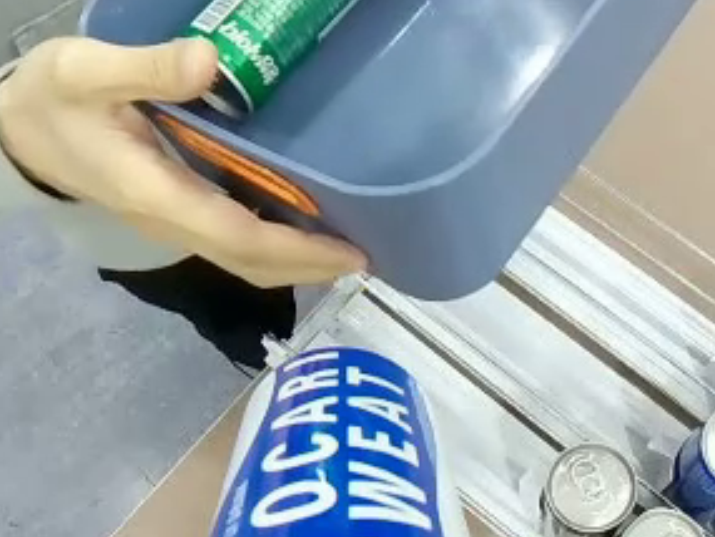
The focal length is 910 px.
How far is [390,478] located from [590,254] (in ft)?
1.809

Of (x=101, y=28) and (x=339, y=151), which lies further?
(x=339, y=151)

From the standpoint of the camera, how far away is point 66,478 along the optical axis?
1.571 meters

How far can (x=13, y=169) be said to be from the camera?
37.6 centimetres

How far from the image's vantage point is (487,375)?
2.090 feet

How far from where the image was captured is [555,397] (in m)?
0.623

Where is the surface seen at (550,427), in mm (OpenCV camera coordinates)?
(135, 110, 615)

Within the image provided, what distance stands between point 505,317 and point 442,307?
0.153ft

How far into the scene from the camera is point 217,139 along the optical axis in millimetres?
346

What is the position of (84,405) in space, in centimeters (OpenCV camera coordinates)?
(-51.2, 25.3, 162.4)

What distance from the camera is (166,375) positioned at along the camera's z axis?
1629 mm

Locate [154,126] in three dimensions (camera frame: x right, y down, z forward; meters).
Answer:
(-0.087, -0.061, 0.378)

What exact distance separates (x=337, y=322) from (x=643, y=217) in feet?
0.817

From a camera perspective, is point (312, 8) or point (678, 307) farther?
point (678, 307)

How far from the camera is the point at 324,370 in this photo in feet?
0.619

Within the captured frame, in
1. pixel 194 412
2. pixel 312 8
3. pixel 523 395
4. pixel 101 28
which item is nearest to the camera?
pixel 101 28

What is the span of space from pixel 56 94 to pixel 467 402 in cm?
39.0

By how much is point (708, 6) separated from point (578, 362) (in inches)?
14.19

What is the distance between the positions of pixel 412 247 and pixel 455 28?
16.4cm

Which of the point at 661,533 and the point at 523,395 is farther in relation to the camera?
the point at 523,395

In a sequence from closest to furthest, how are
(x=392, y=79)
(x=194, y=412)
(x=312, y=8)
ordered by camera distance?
(x=312, y=8) → (x=392, y=79) → (x=194, y=412)

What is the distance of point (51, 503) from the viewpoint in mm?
1554

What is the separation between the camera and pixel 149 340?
5.450ft
